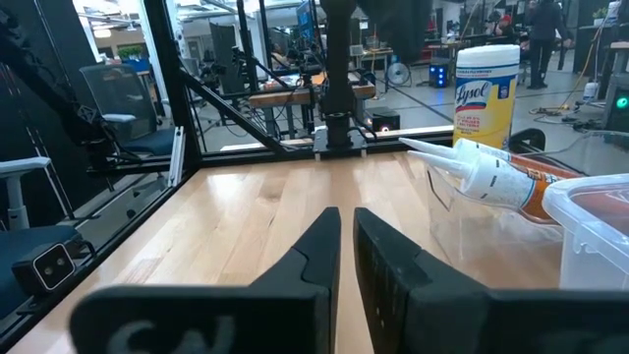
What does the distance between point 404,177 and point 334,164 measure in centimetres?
16.7

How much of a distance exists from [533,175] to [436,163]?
0.309 feet

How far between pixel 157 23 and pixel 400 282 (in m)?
0.773

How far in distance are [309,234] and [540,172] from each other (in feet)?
1.131

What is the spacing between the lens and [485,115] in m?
0.603

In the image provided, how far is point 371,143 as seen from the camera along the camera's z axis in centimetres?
76.7

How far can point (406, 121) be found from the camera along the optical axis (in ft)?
11.838

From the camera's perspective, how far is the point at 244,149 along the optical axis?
809 millimetres

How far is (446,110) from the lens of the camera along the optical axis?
12.409 feet

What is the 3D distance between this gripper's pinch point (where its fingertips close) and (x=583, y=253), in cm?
13.3

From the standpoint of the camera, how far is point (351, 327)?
0.284 meters

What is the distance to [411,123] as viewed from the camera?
3.512 m

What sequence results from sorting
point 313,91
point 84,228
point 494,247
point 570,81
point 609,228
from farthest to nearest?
point 570,81
point 84,228
point 313,91
point 494,247
point 609,228

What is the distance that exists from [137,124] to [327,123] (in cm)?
251.1

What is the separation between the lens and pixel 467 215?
44.8 centimetres

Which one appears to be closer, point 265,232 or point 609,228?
point 609,228

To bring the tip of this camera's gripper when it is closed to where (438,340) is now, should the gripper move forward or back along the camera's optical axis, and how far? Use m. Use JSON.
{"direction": "back", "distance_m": 0.061}

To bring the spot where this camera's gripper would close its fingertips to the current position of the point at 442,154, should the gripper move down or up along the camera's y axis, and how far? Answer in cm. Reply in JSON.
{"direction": "up", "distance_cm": 4.6}

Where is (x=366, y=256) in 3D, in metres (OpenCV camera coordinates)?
(0.014, 0.021, 0.086)

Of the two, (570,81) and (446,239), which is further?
(570,81)

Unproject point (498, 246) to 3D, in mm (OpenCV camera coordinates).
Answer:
(218, 82, 376)

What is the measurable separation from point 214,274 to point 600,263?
0.361 metres

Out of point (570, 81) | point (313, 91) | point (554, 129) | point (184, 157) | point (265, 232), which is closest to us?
point (265, 232)

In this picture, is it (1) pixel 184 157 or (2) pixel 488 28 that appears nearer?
(1) pixel 184 157

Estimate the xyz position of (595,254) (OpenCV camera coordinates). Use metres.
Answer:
(0.134, 0.037, 0.150)

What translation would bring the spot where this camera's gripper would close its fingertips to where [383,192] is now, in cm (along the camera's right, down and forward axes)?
(10.8, 0.7, 44.1)

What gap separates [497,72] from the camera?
0.571 metres
